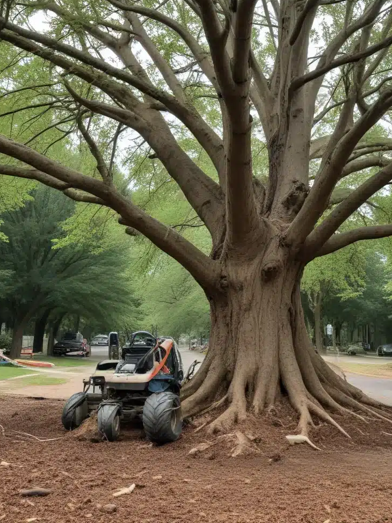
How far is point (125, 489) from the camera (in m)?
4.90
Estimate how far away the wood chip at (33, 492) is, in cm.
474.6
